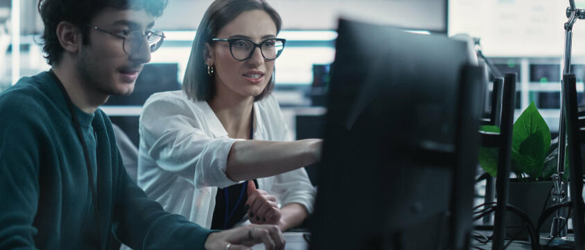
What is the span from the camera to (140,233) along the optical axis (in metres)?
1.25

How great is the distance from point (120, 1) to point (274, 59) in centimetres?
69

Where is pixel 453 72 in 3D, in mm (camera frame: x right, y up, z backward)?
(212, 69, -774)

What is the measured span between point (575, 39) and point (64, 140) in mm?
4610

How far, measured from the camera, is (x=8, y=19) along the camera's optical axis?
440cm

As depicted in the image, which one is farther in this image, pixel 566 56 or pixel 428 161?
pixel 566 56

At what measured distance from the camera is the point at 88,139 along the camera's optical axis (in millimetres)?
1138

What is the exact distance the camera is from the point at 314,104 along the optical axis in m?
4.27

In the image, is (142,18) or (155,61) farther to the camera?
(155,61)

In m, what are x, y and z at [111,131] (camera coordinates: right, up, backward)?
(-0.40, -0.01, -1.27)

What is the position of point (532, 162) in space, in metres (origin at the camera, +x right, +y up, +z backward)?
(0.60, -0.09, -1.49)

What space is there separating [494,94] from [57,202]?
3.62ft

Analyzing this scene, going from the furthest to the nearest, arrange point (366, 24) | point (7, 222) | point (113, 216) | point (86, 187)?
point (113, 216), point (86, 187), point (7, 222), point (366, 24)

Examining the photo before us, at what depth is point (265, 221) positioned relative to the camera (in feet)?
5.19

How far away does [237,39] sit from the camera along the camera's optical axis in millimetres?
1674

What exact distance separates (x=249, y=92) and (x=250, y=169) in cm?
50

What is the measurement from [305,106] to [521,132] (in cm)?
334

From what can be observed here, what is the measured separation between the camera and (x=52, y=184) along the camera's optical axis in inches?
38.9

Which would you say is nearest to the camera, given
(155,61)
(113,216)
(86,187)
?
(86,187)

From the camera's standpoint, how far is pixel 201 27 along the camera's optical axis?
5.70 feet

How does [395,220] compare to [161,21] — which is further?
[161,21]

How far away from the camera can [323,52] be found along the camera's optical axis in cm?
482

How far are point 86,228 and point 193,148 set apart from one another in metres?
0.35
